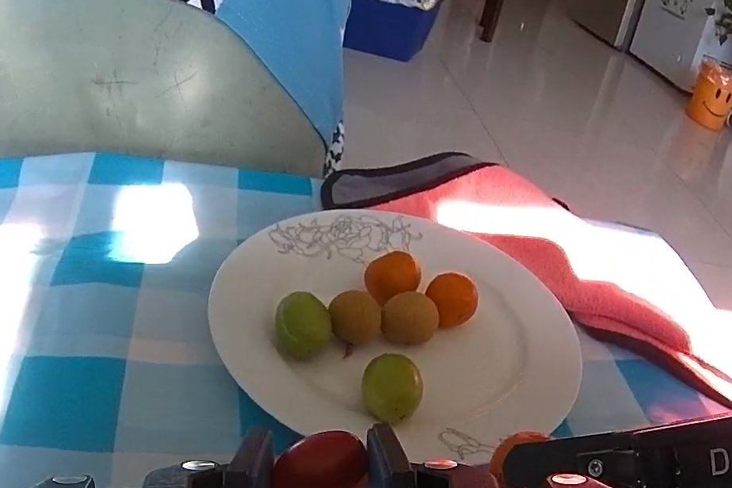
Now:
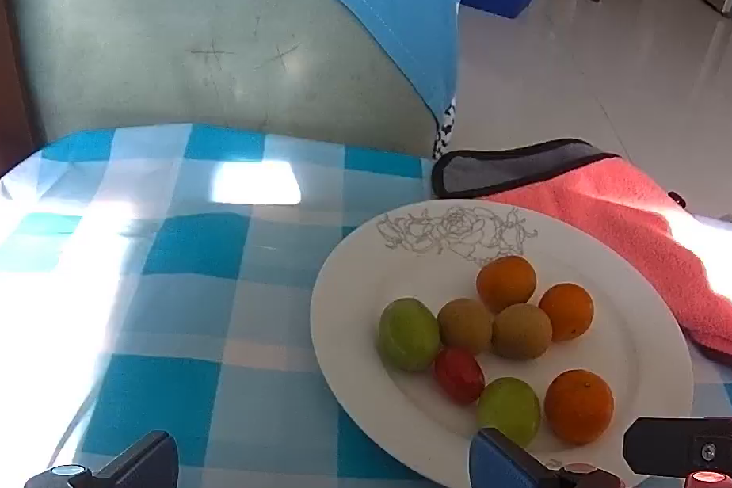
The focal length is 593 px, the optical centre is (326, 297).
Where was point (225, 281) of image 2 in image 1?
[128, 289]
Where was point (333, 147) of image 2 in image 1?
[228, 170]
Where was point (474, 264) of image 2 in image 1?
[363, 264]
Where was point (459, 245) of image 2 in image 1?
[347, 250]
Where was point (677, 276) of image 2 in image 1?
[560, 266]
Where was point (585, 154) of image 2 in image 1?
[465, 164]
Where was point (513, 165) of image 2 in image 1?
[398, 179]
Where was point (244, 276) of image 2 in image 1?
[146, 283]
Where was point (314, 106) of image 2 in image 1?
[209, 132]
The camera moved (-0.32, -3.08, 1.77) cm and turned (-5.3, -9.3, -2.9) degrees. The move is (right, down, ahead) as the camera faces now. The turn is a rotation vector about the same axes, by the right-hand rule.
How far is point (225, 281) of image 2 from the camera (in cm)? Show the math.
Match in image 1: (128, 289)
Lens distortion: too large to triangulate
Estimated depth ≈ 31.7 cm
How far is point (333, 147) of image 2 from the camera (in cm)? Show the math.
Match in image 1: (228, 170)
Lens distortion: small
With the camera's turn undone = (228, 170) rotated by (5.3, 9.3, 2.9) degrees = (332, 111)
Disparity in y = 111 - 147 = -36 px
Pixels from centre = 111 - 297 = -186 px
Depth = (focal length × move down - pixels from centre × move ahead) / disparity = (593 × (-3.08) - (-186) × 1.77) / (-36) = (-1826.44 - (-329.22)) / (-36) = -1497.22 / (-36) = 41.6 cm
